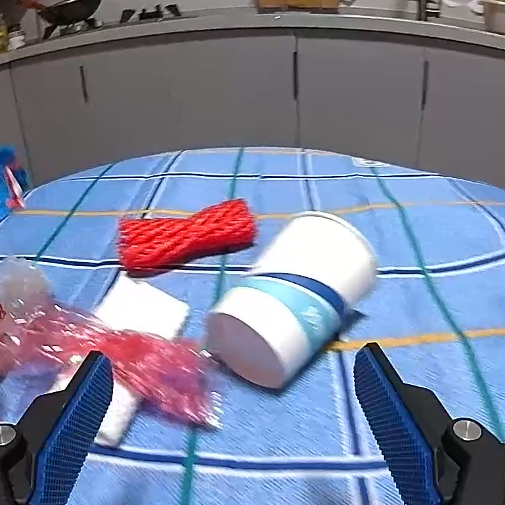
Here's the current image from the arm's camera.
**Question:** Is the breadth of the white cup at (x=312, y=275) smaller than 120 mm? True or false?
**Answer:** True

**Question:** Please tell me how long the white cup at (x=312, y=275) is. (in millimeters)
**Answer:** 104 mm end to end.

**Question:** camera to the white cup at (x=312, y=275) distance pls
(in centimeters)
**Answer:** The depth is 20.5 cm.

